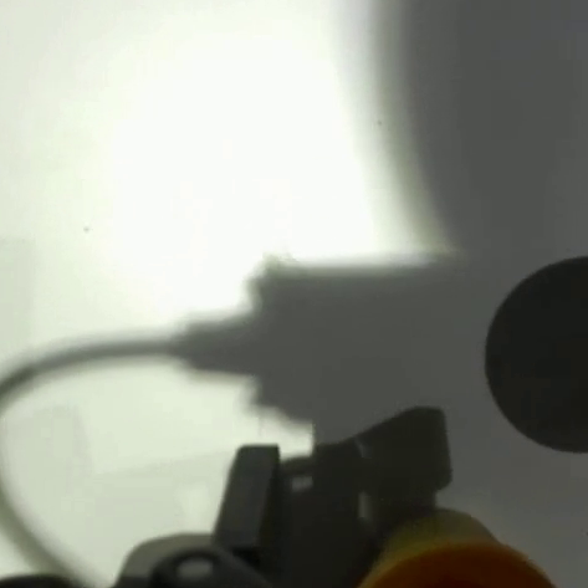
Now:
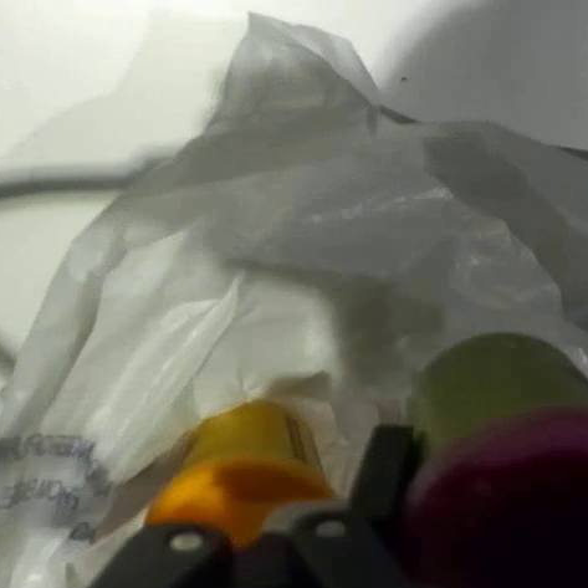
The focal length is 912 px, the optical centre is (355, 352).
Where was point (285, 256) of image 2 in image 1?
out of view
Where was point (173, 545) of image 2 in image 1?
on the gripper
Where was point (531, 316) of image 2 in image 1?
out of view
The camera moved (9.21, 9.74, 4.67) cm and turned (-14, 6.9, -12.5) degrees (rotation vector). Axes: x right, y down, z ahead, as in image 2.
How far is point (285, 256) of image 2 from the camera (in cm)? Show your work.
In image 1: out of view, so can't triangulate
Depth: about 18.6 cm
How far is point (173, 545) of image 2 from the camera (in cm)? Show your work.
In image 1: it moves with the camera, so can't triangulate
Depth: about 11.8 cm
